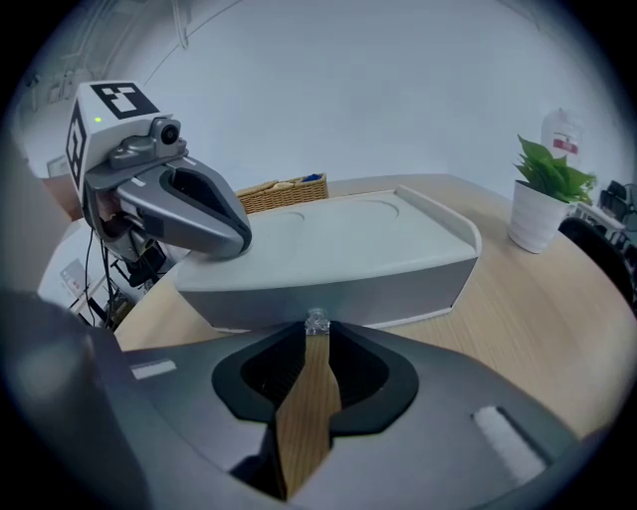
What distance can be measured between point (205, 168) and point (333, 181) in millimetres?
702

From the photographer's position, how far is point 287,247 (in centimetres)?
12.1

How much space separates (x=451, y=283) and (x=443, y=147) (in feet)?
2.99

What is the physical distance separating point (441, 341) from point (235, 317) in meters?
0.18

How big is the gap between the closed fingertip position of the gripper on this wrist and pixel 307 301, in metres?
0.01

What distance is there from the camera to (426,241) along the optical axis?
0.304ft

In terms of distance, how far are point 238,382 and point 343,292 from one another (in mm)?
75

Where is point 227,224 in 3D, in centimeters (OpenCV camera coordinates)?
(-6.7, -1.9, 10.0)

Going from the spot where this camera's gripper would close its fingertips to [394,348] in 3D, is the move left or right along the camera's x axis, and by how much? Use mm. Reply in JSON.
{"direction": "right", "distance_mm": 40}

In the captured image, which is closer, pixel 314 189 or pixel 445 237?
pixel 445 237

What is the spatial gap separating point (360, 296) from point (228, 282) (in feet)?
0.31

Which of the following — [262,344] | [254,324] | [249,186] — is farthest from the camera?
[249,186]

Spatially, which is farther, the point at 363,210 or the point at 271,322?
the point at 363,210

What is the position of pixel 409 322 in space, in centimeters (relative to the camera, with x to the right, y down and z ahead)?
(8.1, 6.4, 11.5)

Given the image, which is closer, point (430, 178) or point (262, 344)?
point (262, 344)

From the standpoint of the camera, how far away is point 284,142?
0.68m

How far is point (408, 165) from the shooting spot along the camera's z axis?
654mm

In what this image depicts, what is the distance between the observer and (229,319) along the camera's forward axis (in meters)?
0.12

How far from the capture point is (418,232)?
0.10 m

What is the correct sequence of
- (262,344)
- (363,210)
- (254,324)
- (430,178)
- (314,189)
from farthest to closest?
(430,178) > (314,189) > (363,210) > (254,324) > (262,344)

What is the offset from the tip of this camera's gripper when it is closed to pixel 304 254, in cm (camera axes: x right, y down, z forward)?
(-0.4, -5.0, 0.3)

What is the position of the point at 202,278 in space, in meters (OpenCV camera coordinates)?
(-0.098, 0.024, 0.107)

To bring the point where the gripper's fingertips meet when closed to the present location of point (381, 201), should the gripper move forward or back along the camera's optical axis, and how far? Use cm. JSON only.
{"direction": "forward", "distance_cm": 5.7}

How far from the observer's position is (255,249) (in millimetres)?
127

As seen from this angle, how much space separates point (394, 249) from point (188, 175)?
174 mm

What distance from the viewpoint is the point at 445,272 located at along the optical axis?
3.34 inches

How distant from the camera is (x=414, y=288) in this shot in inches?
3.67
